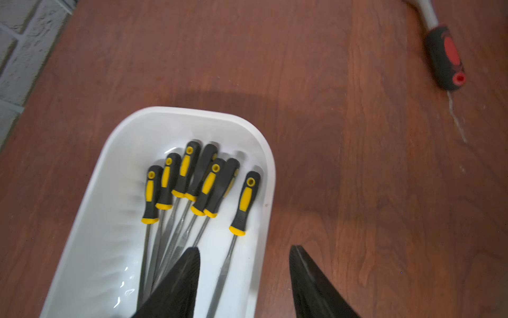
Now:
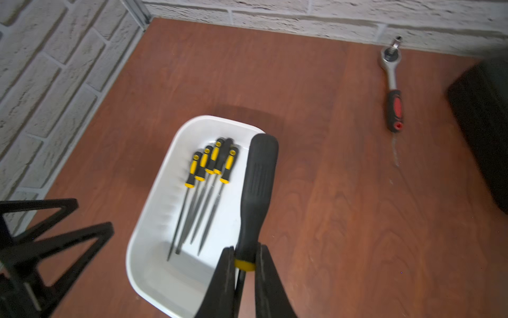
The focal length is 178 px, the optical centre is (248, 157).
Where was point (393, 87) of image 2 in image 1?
[433, 23]
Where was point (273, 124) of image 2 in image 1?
[262, 109]
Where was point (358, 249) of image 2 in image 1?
[435, 292]
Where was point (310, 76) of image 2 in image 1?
[304, 33]
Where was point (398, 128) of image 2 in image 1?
[458, 83]
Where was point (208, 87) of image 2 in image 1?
[163, 73]
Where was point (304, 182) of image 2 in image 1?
[323, 190]
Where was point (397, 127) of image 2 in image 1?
[456, 81]
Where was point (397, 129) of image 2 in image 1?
[458, 84]
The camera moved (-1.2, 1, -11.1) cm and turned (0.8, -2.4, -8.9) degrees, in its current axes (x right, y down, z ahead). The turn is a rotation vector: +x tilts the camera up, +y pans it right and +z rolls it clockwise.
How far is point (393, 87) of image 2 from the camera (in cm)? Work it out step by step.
Same point in image 1: (433, 23)
Lens distortion: small, but non-square pixels can throw off triangulation
Depth ≈ 29.8 cm
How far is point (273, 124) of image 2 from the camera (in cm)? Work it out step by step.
Same point in image 1: (262, 109)
Lens distortion: small
Corrected for the turn = (262, 109) rotated by (-0.8, 2.4, 8.9) degrees = (277, 115)
Disparity in y = 115 - 124 = -9 px, too small to triangulate
Depth ≈ 33.6 cm
